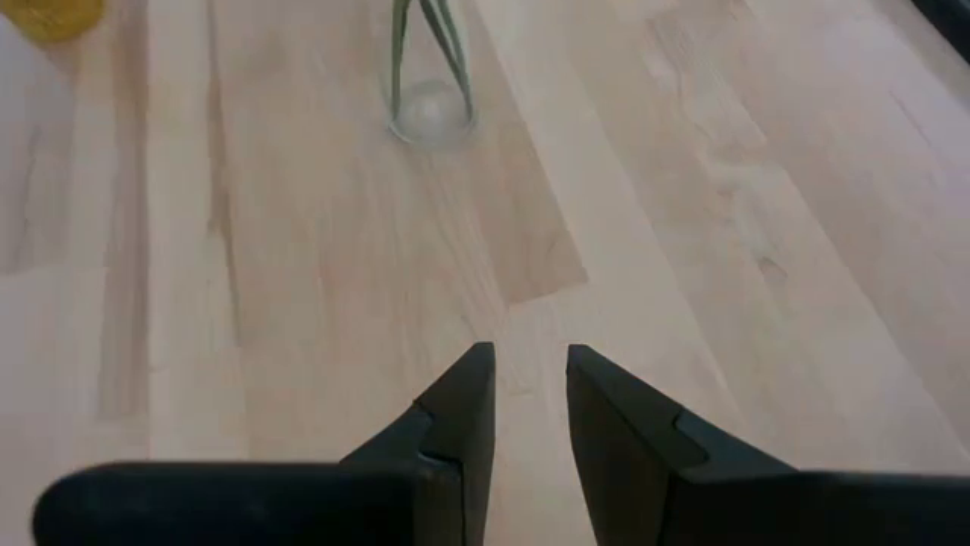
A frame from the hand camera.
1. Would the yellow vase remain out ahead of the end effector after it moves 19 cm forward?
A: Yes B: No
A
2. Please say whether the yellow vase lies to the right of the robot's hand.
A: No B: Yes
A
